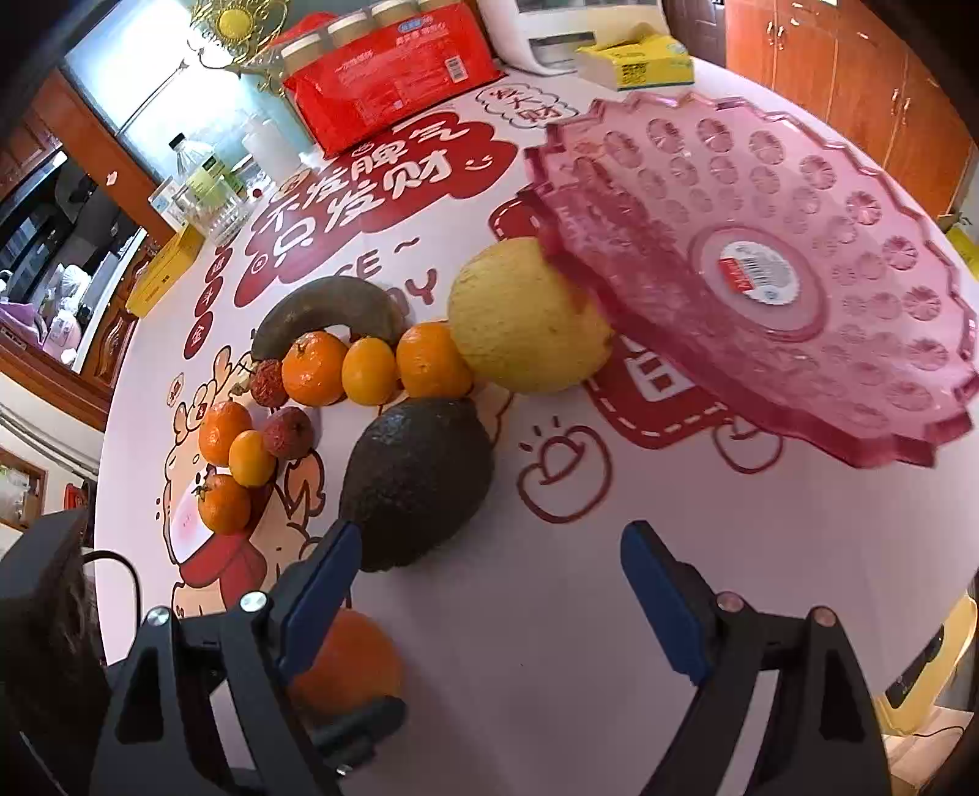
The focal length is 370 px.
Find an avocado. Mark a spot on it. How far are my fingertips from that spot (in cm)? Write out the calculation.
Where the fingertips would meet: at (493, 524), depth ~ 12.9 cm
Avocado: at (420, 471), depth ~ 13.7 cm
Forward = object depth - fingertip depth = 13.7 - 12.9 = 0.8 cm
Right of the fingertips ~ -2.7 cm
Down from the fingertips ~ -1.8 cm
Total distance = sqrt(forward**2 + right**2 + down**2) = sqrt(0.8**2 + (-2.7)**2 + (-1.8)**2) = 3.3 cm
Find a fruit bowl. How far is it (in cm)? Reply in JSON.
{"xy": [735, 241], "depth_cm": 18.2}
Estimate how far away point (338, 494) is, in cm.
19.2
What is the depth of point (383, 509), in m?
0.136
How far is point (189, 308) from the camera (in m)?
0.359
